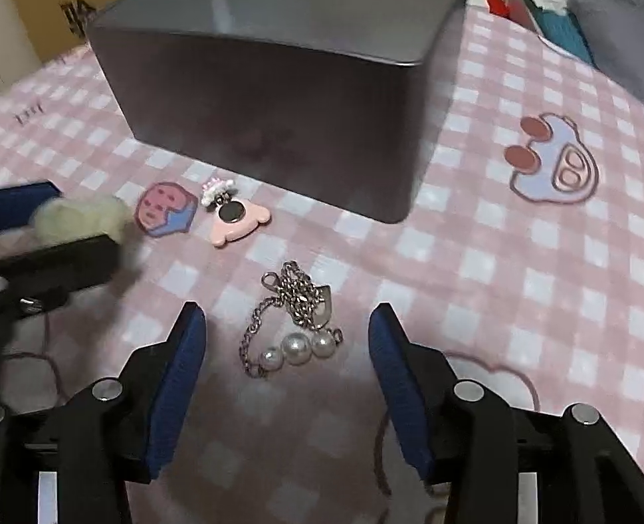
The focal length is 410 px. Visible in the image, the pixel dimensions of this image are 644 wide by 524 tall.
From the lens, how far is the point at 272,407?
0.118 metres

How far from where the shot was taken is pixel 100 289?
5.53 inches

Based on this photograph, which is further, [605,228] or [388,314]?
[605,228]

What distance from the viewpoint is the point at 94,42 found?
0.433ft

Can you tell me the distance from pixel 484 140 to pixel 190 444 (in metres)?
0.167

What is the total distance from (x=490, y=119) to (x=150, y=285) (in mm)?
167

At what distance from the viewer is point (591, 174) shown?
0.517ft

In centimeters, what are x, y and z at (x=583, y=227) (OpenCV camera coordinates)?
(10.8, -1.1, 14.4)

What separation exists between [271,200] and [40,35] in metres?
0.972

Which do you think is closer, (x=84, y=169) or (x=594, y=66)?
(x=84, y=169)

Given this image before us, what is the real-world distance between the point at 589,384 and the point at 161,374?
0.423ft

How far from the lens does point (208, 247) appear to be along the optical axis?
0.149m

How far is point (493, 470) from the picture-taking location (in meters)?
0.060

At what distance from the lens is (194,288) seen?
0.459ft

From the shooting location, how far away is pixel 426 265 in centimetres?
14.0

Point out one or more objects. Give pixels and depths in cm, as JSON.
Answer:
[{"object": "pendant", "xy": [236, 219], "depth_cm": 14.7}]

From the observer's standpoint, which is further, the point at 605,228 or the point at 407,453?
the point at 605,228

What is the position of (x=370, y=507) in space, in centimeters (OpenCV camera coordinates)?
(1.5, 7.0, 10.1)
